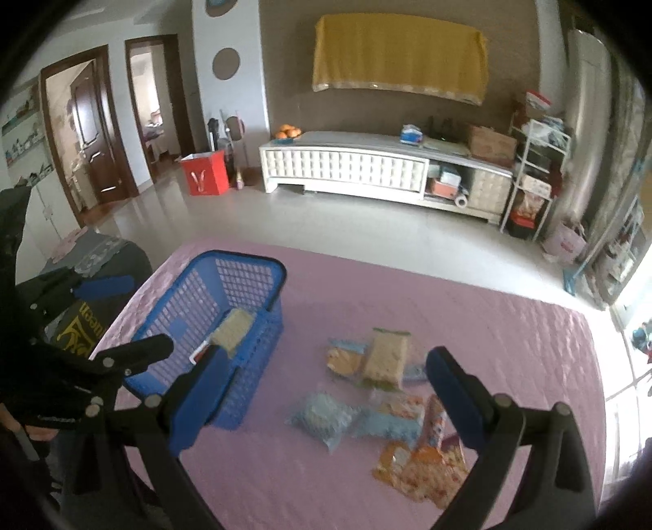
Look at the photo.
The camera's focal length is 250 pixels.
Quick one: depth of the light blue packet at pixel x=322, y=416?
27.7 centimetres
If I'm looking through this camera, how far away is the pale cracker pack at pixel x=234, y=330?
38.0 centimetres
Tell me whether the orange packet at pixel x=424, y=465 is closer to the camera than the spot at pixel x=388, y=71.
yep
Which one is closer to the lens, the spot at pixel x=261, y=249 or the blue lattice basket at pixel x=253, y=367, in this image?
the blue lattice basket at pixel x=253, y=367
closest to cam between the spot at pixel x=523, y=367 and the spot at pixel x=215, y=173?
the spot at pixel x=523, y=367
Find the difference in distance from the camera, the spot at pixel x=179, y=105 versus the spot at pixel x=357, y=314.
180.3 centimetres
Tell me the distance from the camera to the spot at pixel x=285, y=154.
147.9 centimetres
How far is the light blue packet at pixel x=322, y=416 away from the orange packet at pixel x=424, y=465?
15.0 centimetres
